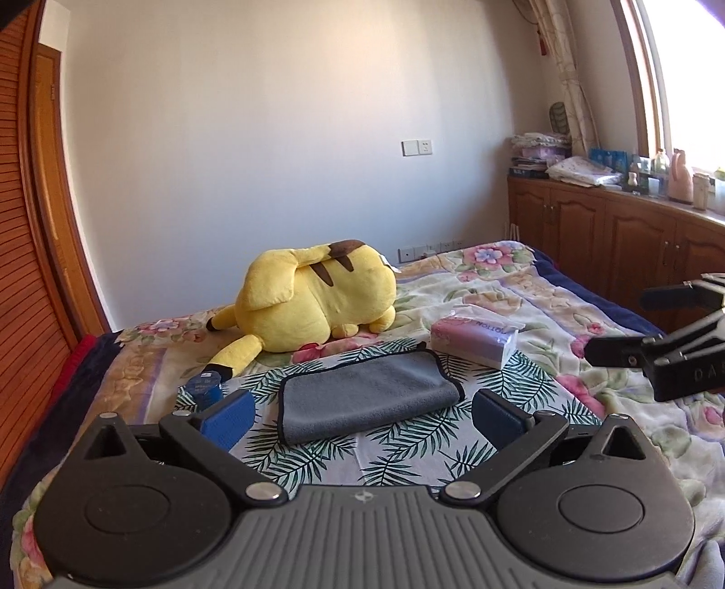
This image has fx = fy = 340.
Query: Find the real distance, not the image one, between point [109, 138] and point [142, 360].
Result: Approx. 1.40m
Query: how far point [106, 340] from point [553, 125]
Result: Approx. 2.53m
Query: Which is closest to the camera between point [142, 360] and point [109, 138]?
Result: Point [142, 360]
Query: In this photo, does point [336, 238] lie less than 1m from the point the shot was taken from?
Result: No
